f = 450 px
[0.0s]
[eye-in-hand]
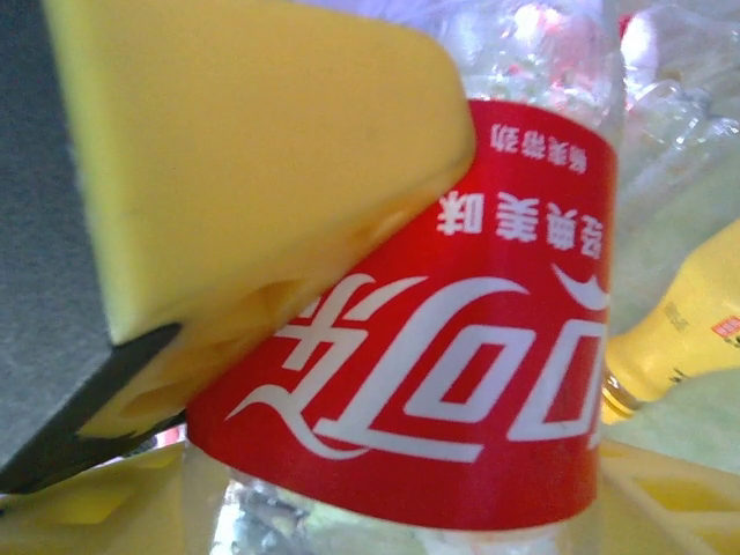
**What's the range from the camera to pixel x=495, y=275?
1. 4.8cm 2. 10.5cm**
1.

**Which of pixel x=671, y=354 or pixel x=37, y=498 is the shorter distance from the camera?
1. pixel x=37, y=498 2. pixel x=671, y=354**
1.

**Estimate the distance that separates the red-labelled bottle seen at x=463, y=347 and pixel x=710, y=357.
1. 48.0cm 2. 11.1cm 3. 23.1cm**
3.

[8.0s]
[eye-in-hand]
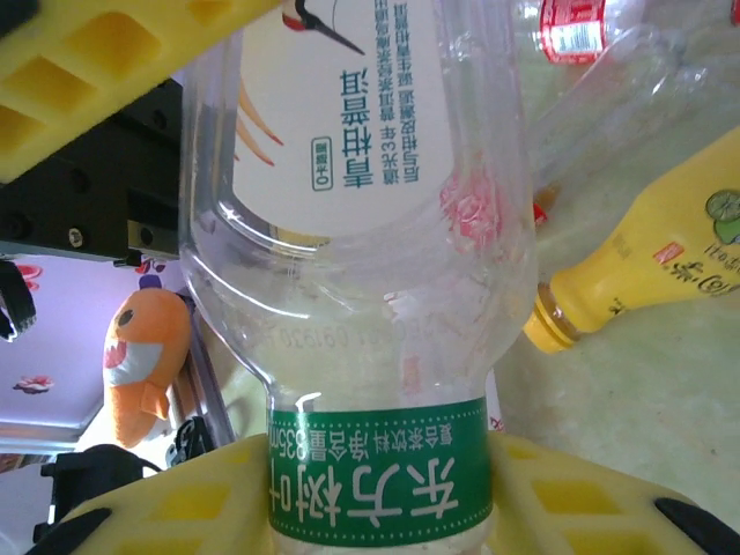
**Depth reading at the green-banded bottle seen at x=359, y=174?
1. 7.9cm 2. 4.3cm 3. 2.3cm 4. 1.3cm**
1.

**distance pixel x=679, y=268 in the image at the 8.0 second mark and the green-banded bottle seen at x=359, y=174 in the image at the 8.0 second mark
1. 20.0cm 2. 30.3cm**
1.

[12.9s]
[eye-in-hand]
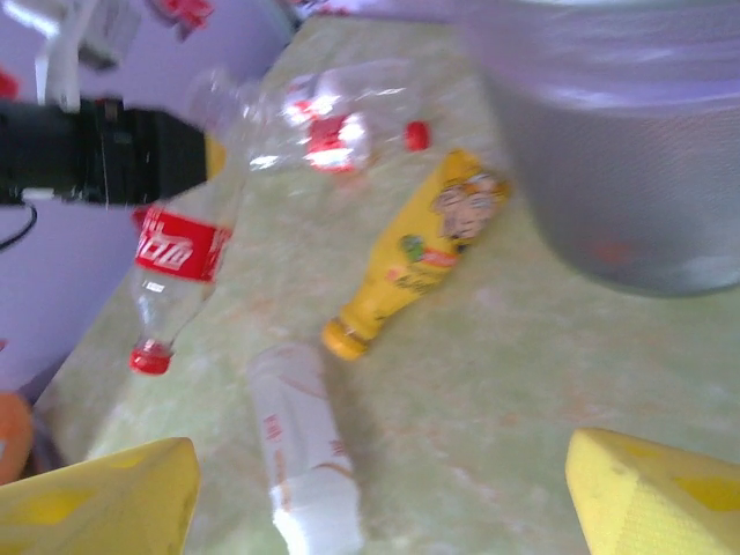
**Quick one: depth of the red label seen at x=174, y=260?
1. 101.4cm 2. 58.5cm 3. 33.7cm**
3.

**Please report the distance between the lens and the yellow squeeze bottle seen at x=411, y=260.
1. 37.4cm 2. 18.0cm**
1.

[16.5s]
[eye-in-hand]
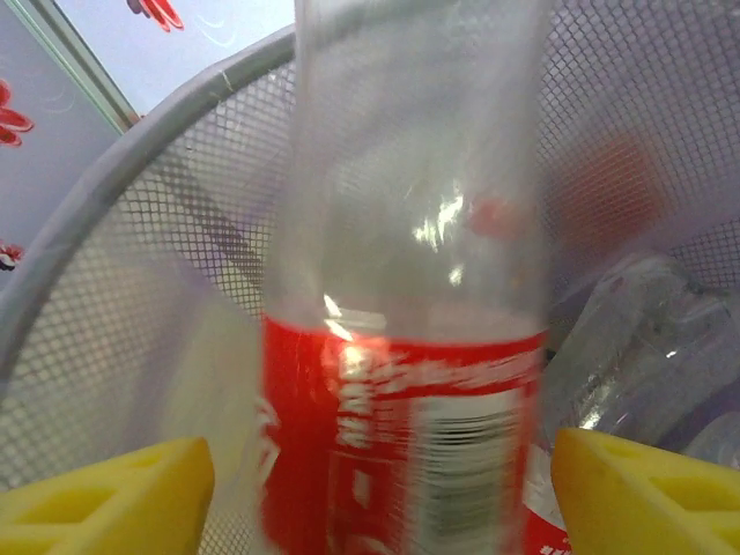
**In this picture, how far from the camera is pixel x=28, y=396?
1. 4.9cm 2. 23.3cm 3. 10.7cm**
3.

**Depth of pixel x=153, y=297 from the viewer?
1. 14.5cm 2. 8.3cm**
1.

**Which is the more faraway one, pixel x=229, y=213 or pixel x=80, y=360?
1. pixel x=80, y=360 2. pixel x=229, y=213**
2.

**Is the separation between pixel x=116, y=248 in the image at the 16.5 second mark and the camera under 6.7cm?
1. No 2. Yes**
1.

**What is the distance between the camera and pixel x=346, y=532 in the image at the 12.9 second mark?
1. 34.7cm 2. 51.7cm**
1.

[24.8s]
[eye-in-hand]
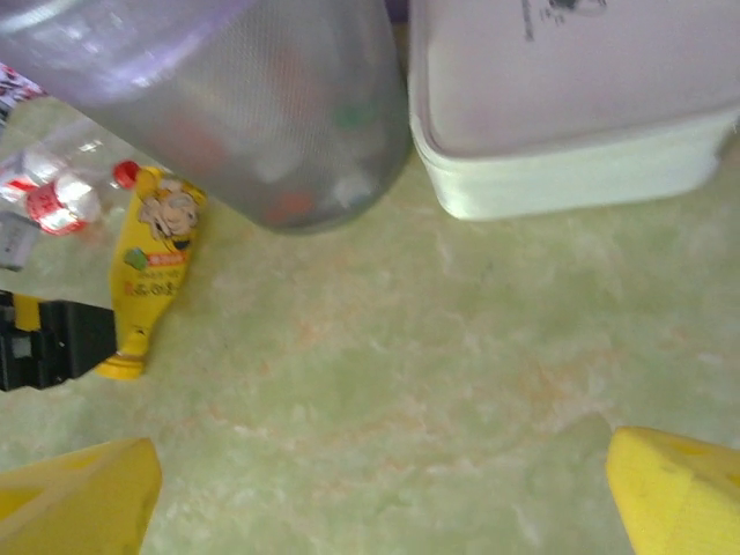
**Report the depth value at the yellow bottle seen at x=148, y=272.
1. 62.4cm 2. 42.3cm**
2.

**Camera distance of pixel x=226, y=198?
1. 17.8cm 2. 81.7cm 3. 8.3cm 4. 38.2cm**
4.

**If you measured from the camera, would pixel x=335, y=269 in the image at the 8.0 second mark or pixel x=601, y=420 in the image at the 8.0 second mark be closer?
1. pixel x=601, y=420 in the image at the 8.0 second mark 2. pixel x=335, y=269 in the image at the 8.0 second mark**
2.

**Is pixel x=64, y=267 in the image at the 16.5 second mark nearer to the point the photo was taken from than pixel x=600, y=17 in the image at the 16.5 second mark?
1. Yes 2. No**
1.

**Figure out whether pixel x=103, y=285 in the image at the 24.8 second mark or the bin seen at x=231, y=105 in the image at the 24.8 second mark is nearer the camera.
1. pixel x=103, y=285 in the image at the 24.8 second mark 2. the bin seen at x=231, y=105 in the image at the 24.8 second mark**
2.

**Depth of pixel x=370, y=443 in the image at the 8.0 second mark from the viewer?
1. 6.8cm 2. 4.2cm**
1.

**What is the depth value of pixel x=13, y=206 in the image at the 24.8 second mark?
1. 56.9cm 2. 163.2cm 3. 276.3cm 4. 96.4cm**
1.

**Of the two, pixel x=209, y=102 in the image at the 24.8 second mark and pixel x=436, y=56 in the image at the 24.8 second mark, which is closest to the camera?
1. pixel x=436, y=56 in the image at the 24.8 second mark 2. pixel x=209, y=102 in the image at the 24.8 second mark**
2.

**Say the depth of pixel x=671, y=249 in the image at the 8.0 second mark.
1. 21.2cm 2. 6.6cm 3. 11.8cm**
1.

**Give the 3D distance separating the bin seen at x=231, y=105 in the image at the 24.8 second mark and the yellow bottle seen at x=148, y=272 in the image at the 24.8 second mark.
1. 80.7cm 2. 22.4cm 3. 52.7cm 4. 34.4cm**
2.

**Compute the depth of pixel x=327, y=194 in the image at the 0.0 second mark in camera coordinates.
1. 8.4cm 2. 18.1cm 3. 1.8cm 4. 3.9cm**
4.

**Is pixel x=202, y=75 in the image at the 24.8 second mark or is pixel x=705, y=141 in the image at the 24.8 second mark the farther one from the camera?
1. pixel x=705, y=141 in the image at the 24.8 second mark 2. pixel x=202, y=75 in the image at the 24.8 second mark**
1.

